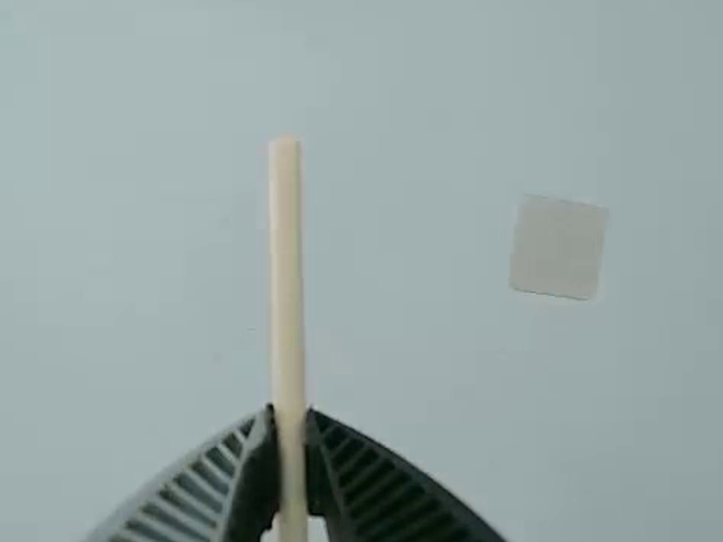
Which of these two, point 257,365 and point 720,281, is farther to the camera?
point 720,281

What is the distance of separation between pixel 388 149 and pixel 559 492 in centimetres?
24.7

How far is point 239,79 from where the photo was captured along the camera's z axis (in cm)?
40.1

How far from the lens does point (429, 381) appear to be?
426 mm

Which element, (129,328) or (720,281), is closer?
(129,328)

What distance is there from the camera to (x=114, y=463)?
390 mm

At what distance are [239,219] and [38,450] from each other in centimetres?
17.3

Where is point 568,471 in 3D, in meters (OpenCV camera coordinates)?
(0.135, 0.131, 0.444)

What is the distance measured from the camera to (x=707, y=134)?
453mm

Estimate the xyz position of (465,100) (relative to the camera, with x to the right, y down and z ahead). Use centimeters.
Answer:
(6.3, -10.3, 42.5)

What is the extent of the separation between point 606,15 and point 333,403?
0.966 ft

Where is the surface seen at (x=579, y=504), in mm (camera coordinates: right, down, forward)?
(143, 153, 446)

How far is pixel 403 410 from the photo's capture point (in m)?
0.423

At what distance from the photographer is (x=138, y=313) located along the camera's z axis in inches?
15.46

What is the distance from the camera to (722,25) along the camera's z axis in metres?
0.453

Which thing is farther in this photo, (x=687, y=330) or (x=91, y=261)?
(x=687, y=330)

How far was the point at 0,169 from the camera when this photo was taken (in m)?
0.379

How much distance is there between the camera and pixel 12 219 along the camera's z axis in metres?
0.381

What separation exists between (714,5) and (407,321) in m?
0.283

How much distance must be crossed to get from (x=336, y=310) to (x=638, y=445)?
222 millimetres

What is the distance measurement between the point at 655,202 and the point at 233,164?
26.9 cm
